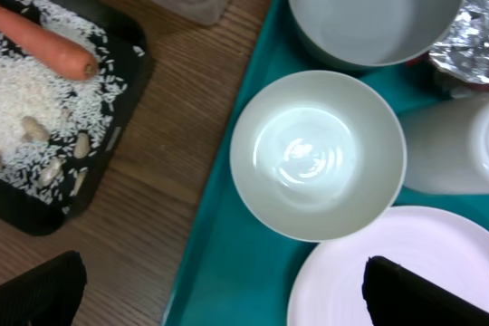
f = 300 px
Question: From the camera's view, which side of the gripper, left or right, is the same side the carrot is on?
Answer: left

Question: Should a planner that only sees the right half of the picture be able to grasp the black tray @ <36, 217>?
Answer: no

